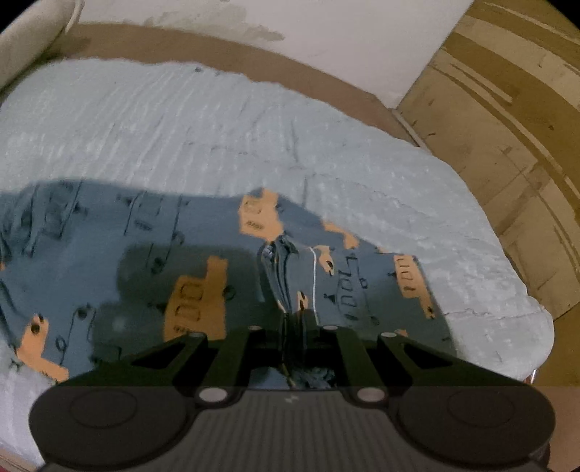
### what depth is pixel 398,256 at
Reply in plain English.
Pixel 398,256 sits about 12.6 in away.

### How far away does pixel 290,221 sit from the point where this was shot? Reply in plain English.
Roughly 10.6 in from the viewpoint.

### How far does pixel 265,33 lie from the point of view of this shot? Reply in plain English.
39.1 in or so.

### Of pixel 226,274 and pixel 501,166, which has the smaller depth? Reply in plain English.
Pixel 226,274 is nearer.

### Would you say pixel 479,243 or pixel 329,178 is farther from the camera? Reply in plain English.
Pixel 479,243 is more distant.

